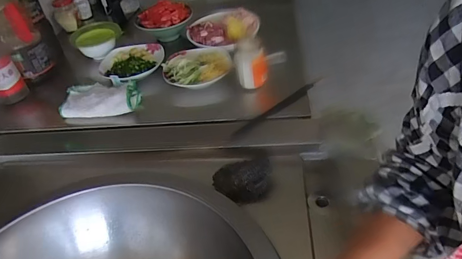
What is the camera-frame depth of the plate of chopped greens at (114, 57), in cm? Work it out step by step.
Edges: (98, 67), (164, 59)
True span parallel to the image plane: about 17.6 cm
Span in pixels = sqrt((164 - 98)^2 + (67 - 59)^2) = 66 px
Focal length: about 360 px
Depth = focal length * true span / span in pixels = 360 * 17.6 / 66 = 96.0 cm
